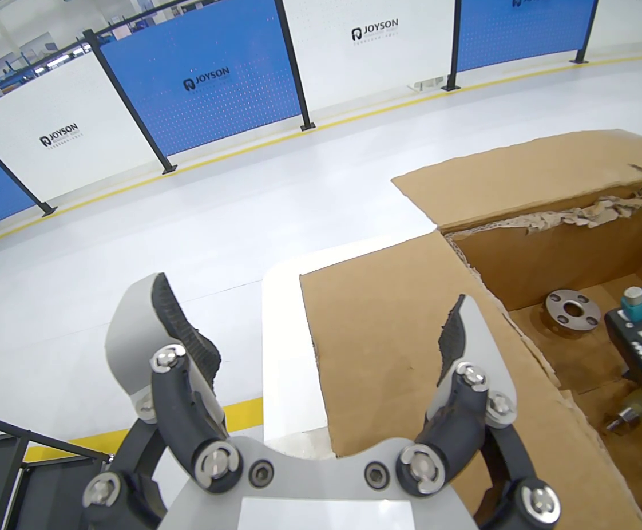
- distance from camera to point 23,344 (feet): 4.6
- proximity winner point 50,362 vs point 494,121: point 50,362
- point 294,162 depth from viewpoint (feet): 7.1
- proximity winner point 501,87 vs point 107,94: point 107,94
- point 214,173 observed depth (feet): 7.6
